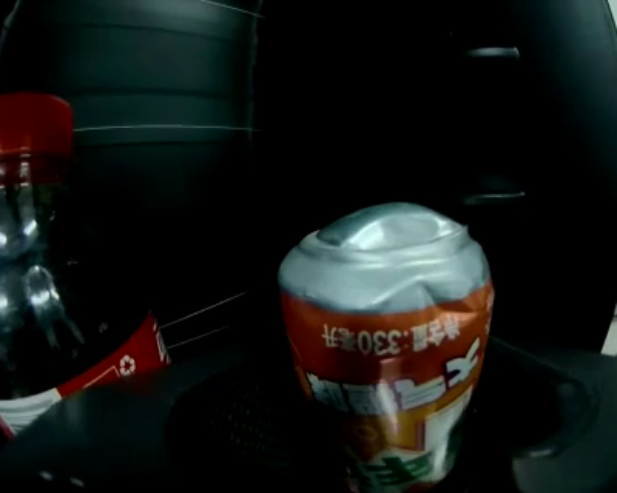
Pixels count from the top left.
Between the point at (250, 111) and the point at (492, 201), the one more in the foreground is the point at (492, 201).
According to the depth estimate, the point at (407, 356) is 6 centimeters from the camera.
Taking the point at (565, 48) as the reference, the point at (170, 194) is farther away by 18 centimeters.
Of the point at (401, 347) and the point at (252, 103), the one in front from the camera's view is the point at (401, 347).
